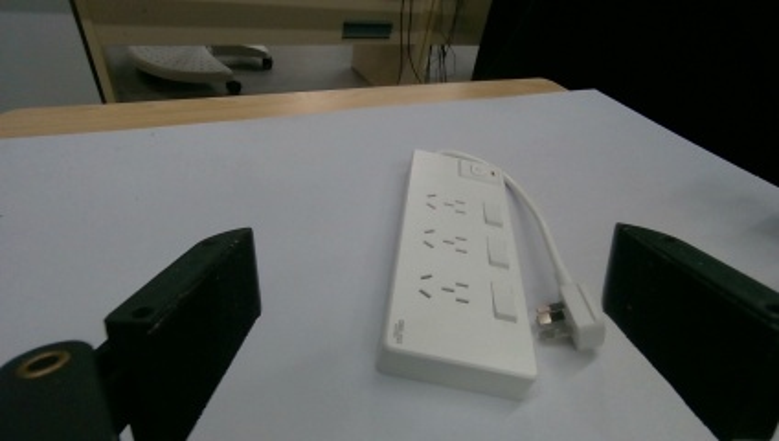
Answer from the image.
1. Is the claim 'the plug is not on the left side of the photo' correct?
Yes
2. If this photo were rotated 90 degrees clockwise, would the plug end up nearer the bottom or top?
Bottom
